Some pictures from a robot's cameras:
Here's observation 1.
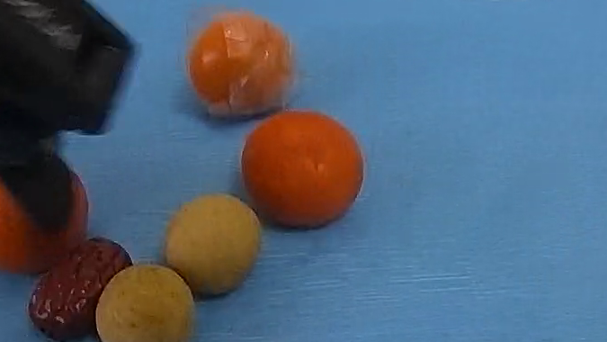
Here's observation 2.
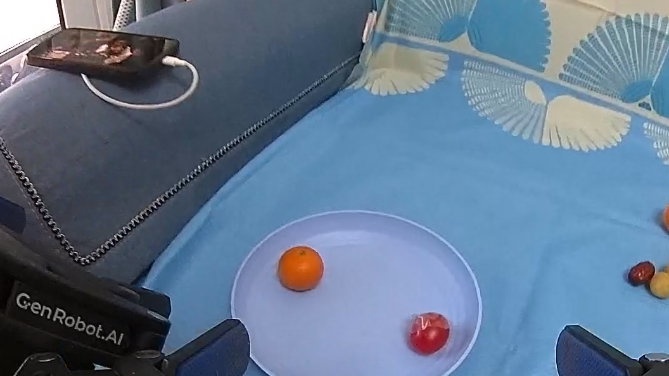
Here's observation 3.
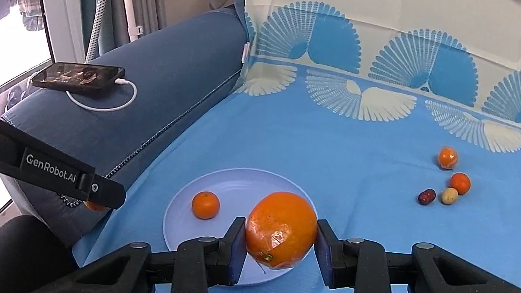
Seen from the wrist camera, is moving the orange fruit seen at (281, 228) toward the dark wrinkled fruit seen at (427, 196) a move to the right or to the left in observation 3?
Right

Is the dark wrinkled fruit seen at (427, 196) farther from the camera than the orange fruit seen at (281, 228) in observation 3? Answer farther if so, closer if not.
Farther

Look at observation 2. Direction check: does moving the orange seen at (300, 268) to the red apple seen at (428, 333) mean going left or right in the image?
Right

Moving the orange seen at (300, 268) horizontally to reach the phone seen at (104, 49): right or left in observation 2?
Left

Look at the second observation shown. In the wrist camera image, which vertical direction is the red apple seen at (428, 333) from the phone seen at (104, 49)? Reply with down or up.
Down

